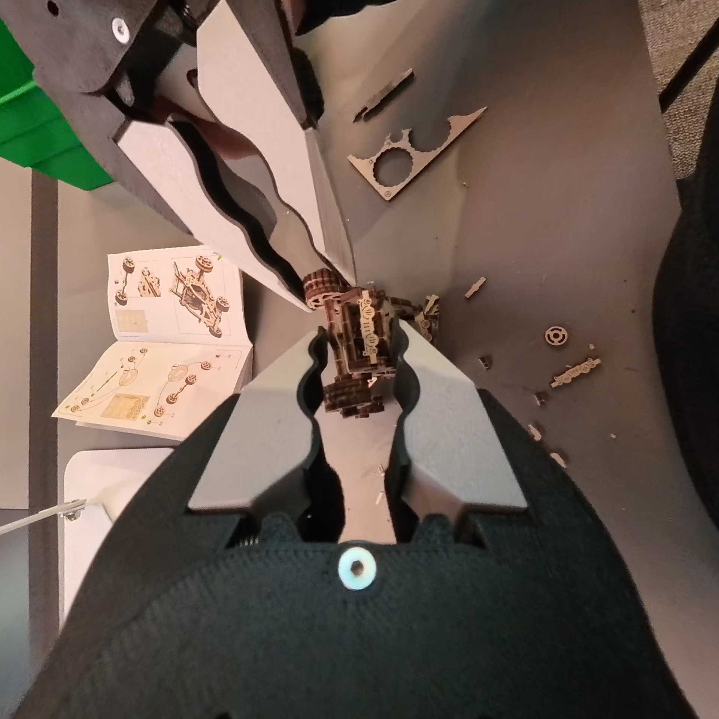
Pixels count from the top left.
### The spot at [256, 48] or the spot at [680, 224]: which one is nearer the camera?
the spot at [256, 48]

### The spot at [663, 529] or the spot at [84, 258]: which one is nearer the camera?
the spot at [663, 529]

### Quick one: depth of the spot at [317, 414]?
9.8 inches

### How far away does the spot at [611, 125] sit from the point where this was shot?
7.9 inches

### Distance of the spot at [448, 284] from the lens?
8.9 inches

### Can you estimate how far the spot at [680, 224] is from the spot at [84, 258]?
20.7 inches

### How far is the spot at [663, 529] from the spot at [611, 125]?
10.2 inches

